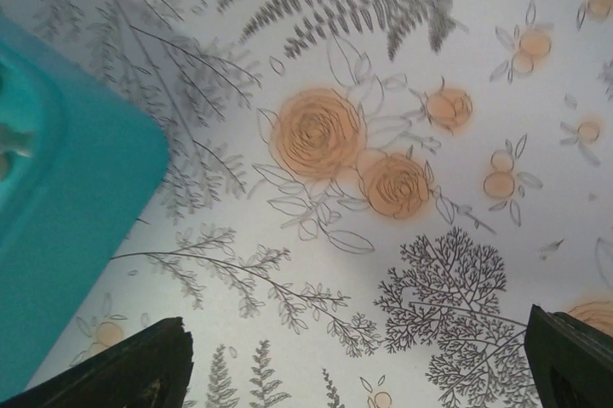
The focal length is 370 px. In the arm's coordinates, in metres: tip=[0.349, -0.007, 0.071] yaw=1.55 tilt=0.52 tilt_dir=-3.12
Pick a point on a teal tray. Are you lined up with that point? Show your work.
Teal tray: at (74, 191)
Spot straight below the gripper: (370, 297)
Gap right in the picture ~ -0.099 m
Gap up in the picture ~ 0.042 m
Picture right, in the arm's axes = (cos(yaw), sin(yaw)) = (cos(1.55), sin(1.55)) = (0.021, 1.000)
Picture up, in the arm's axes = (-sin(yaw), cos(yaw)) = (-1.000, 0.021)
Move = gap right * picture right + gap up * picture up = -0.099 * (0.021, 1.000) + 0.042 * (-1.000, 0.021) = (-0.044, -0.098) m
Target = tip + move = (0.349, -0.007) + (-0.044, -0.098) = (0.305, -0.105) m
Length of the move = sqrt((-0.044)**2 + (-0.098)**2) = 0.107 m
Lined up (within 0.02 m)? 0.107 >= 0.02, so no
